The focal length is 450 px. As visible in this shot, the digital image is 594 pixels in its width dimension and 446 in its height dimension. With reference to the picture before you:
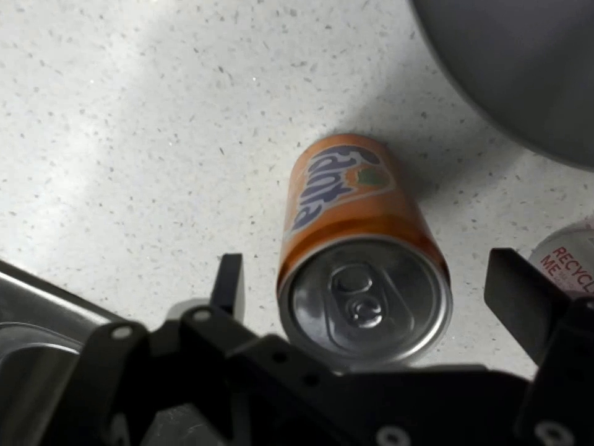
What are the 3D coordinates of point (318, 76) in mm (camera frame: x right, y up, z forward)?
(10, 68, 211)

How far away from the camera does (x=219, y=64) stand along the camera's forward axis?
0.21m

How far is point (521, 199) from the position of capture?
9.27 inches

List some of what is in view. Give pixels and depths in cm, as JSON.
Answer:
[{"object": "orange Fanta can", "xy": [356, 210], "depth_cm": 14.4}, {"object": "grey plate", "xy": [561, 80], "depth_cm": 20.3}]

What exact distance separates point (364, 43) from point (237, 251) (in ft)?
0.42

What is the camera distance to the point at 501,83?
20.0 cm

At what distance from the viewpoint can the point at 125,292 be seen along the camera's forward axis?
27.2cm

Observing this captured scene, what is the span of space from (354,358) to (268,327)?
0.14 m

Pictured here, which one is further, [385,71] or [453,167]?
[453,167]

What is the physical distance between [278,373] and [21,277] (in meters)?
0.25

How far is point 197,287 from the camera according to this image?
26.8 centimetres

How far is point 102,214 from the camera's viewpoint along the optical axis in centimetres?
24.8

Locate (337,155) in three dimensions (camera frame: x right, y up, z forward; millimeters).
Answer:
(17, 28, 190)

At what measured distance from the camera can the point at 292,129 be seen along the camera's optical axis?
22.2 centimetres

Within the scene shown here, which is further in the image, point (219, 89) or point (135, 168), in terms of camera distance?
point (135, 168)

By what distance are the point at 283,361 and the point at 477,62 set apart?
0.16 metres

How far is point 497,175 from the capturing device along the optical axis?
230 mm

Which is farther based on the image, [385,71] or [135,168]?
[135,168]
